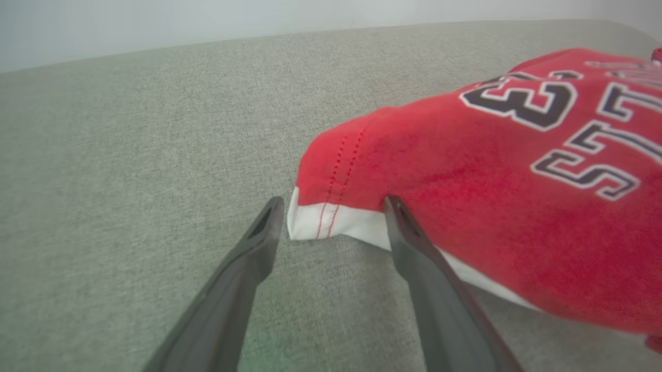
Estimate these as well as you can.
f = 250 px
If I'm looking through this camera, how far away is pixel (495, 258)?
approximately 3.5in
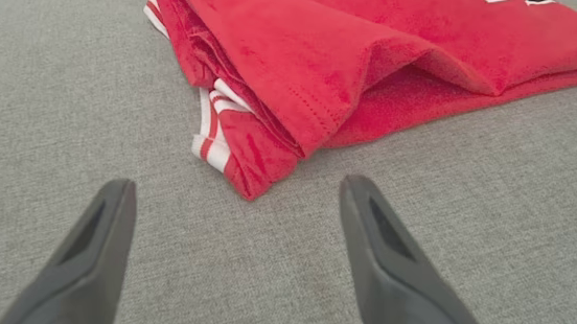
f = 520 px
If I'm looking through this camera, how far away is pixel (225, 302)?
approximately 7.1in
